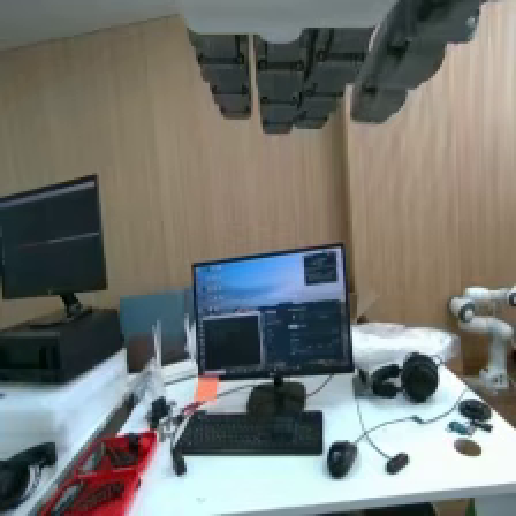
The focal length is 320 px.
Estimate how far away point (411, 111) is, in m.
2.45
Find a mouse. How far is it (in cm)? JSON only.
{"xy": [342, 459], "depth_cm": 78.2}
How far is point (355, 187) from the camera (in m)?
2.50
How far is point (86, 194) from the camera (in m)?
1.19
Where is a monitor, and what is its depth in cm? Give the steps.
Position in the image: (277, 316)
Edges: (196, 330), (347, 318)
Size in pixels = √((347 - 196)² + (330 - 318)²) = 151 px
True size ≈ 53.5 cm
Distance from the camera = focal length · true size / size in pixels = 320 · 53.5 / 151 = 113.4 cm
